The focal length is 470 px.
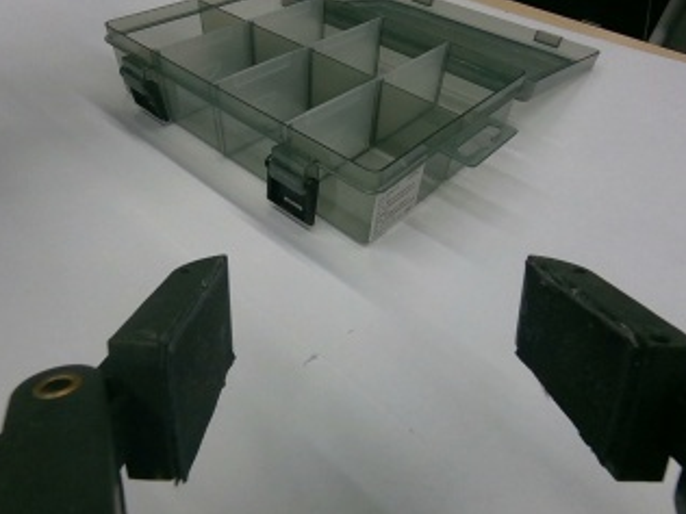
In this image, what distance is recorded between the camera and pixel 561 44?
1.168 ft

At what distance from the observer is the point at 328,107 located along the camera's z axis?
21.3 centimetres

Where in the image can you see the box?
(311,96)

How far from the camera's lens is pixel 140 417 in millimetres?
68

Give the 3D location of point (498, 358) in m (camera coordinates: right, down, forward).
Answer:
(0.056, 0.037, 0.172)

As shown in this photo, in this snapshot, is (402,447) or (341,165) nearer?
(402,447)

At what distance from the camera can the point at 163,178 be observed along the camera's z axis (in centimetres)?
23.1

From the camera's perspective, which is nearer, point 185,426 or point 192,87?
point 185,426

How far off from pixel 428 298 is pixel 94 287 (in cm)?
13.2

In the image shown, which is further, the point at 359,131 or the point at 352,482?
the point at 359,131

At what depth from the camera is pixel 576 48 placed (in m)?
0.351

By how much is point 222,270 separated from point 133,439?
3.4cm

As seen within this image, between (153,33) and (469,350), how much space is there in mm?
248

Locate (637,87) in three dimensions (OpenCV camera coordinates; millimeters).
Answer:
(208, -120, 334)

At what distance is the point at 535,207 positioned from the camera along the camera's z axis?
0.234 m

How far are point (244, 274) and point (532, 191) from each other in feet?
0.499

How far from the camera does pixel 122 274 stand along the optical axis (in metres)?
0.188

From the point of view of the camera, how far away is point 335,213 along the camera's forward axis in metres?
0.206
